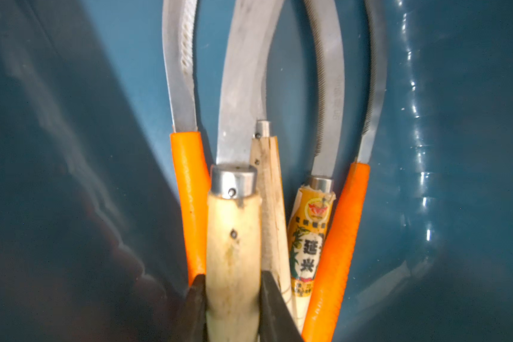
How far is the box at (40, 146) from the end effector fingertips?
about 10.2 centimetres

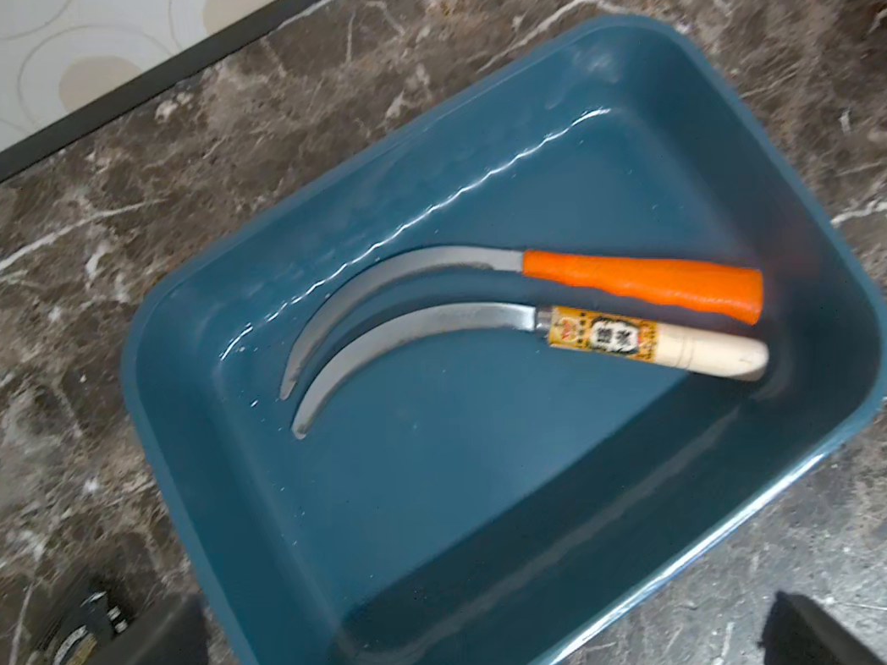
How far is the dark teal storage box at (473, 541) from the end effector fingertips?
about 24.7 centimetres

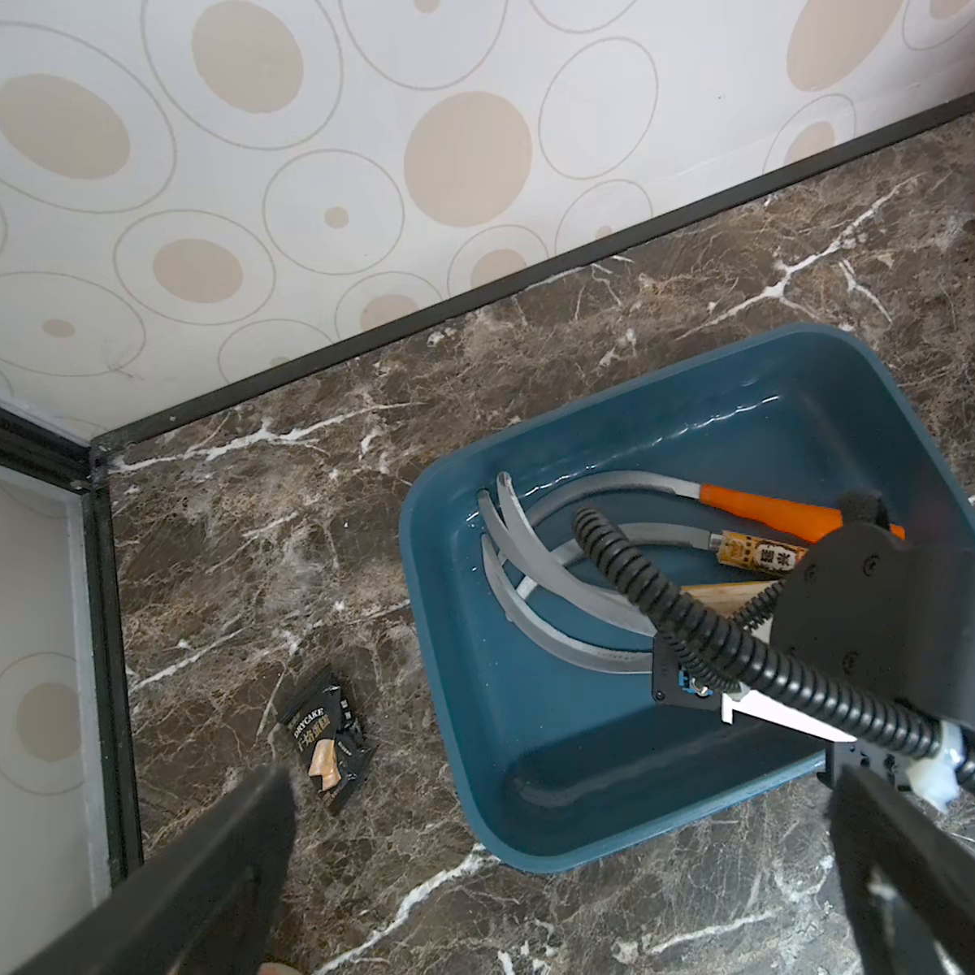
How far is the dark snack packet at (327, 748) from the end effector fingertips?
about 34.3 centimetres

